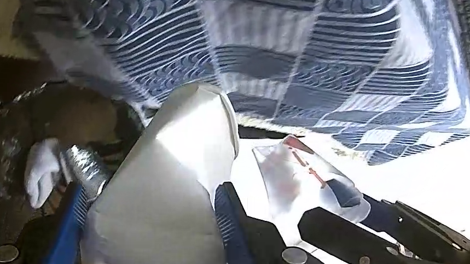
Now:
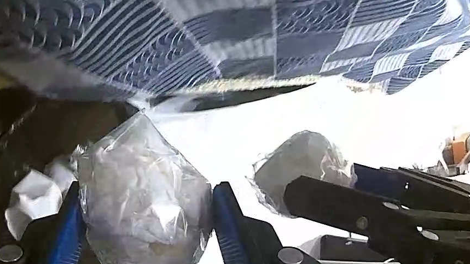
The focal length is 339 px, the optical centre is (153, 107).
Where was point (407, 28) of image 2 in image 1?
[406, 107]
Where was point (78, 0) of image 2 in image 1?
[146, 0]
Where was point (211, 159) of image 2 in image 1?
hidden
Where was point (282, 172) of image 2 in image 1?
moved
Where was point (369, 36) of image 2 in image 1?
[370, 105]
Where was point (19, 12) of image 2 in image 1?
out of view
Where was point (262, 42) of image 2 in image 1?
[275, 85]
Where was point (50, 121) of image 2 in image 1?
[53, 102]
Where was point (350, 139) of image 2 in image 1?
hidden
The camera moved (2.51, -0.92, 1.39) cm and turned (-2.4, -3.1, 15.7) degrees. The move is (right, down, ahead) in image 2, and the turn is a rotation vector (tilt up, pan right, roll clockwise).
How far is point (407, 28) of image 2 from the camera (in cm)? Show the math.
In image 1: (406, 107)
Lens distortion: too large to triangulate
Estimated depth: about 29.5 cm
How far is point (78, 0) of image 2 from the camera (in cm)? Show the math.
In image 1: (146, 0)
Lens distortion: too large to triangulate
Estimated depth: about 15.6 cm
